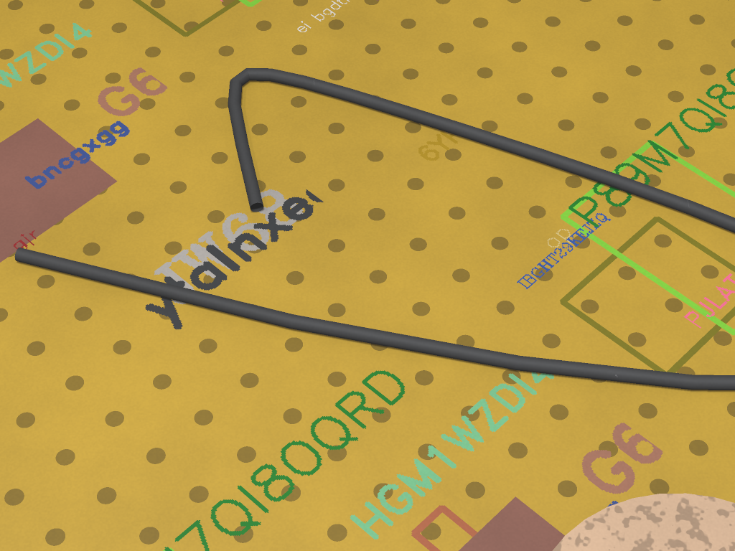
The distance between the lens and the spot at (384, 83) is 54 cm.
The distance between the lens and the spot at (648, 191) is 50 cm.
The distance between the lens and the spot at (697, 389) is 46 cm.
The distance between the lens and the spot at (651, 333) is 47 cm.
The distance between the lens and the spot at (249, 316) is 47 cm.
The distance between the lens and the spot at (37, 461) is 45 cm.
